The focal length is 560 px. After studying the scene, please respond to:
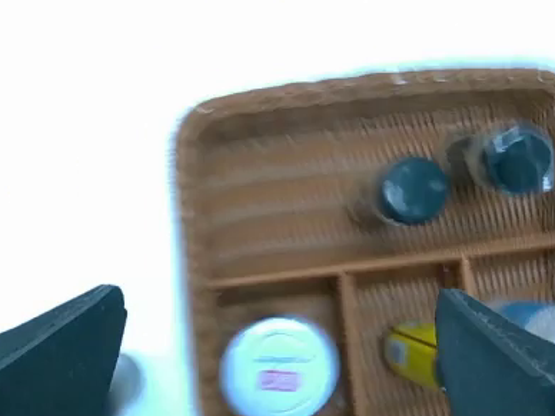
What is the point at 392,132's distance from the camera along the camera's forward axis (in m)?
0.433

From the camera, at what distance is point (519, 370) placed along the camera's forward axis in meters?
0.089

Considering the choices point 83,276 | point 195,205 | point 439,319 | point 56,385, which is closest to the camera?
point 56,385

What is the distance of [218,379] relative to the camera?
0.356 meters

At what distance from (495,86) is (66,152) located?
0.313 m

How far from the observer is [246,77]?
0.437 m

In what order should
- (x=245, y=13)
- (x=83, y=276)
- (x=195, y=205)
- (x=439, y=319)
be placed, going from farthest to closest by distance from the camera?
(x=245, y=13) > (x=83, y=276) > (x=195, y=205) > (x=439, y=319)

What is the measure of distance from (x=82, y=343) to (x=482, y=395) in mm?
85

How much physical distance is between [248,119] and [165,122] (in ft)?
0.249

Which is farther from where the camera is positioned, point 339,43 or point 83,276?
point 339,43

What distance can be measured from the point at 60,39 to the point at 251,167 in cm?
17.1

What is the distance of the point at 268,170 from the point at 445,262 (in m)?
0.145

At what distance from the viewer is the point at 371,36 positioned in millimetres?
448

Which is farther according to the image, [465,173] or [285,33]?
[285,33]

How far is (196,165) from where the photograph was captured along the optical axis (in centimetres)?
38.0

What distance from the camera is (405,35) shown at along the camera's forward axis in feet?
1.477

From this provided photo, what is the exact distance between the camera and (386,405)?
412 mm

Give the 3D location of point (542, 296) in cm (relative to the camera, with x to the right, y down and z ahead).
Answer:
(20.9, 7.0, 43.0)

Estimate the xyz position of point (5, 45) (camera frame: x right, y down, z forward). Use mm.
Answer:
(-200, -120, 424)

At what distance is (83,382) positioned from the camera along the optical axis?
4.87 inches

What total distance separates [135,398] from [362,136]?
25.7cm

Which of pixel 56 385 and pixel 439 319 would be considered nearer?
pixel 56 385

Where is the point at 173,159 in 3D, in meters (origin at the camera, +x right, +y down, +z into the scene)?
(-0.066, -0.031, 0.367)
